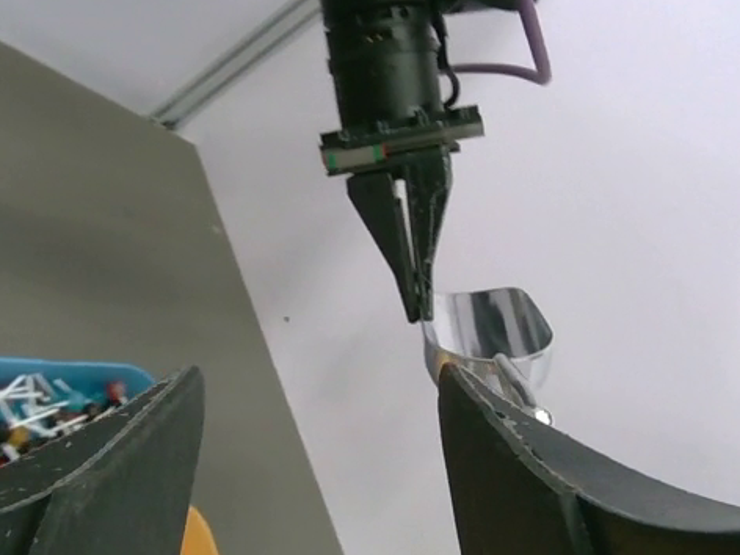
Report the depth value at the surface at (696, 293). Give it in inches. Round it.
about 22 inches
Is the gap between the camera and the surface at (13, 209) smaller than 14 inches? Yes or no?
no
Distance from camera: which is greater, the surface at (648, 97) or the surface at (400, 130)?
the surface at (648, 97)
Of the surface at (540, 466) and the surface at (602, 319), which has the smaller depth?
the surface at (540, 466)
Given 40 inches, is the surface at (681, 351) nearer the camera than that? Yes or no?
yes
